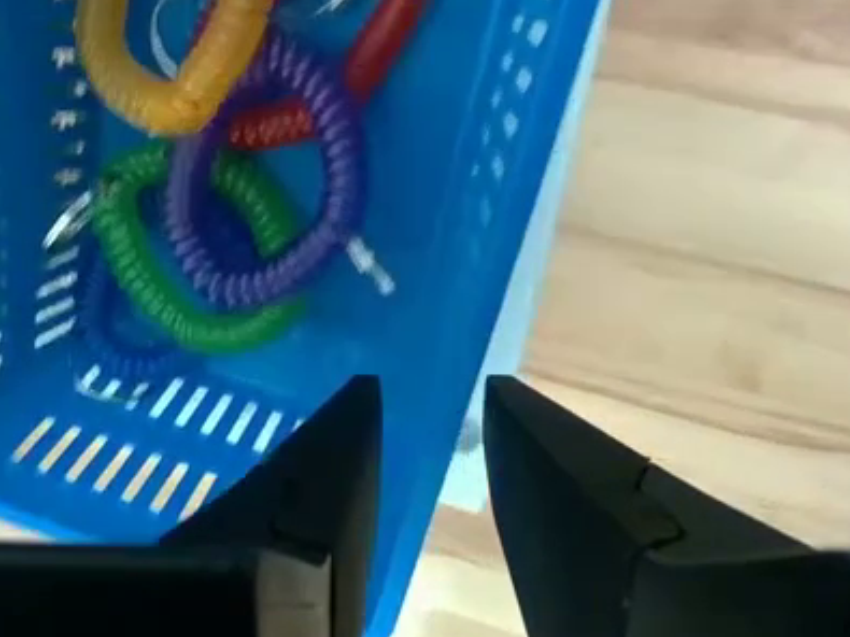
Relative to where the gripper currently aims, the yellow coil at 166,106 lies 6 centimetres to the left and 4 centimetres up.
Looking down the gripper's axis, the fingertips are behind the green coil at 205,332 by 7 centimetres.
The green coil at 205,332 lies to the gripper's left.
